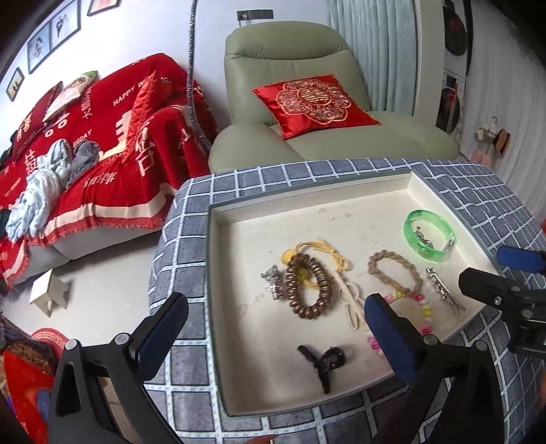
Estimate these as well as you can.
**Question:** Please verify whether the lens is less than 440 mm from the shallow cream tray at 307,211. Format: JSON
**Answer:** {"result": true}

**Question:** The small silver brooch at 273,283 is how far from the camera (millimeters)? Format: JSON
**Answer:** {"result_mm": 178}

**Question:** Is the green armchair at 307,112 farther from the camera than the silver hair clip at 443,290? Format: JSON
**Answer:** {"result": true}

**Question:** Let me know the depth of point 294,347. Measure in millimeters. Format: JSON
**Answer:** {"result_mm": 151}

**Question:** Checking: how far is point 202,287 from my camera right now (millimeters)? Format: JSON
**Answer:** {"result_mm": 199}

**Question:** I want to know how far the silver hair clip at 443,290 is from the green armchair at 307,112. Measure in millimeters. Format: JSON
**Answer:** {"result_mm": 739}

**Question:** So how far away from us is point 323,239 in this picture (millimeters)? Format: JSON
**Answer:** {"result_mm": 224}

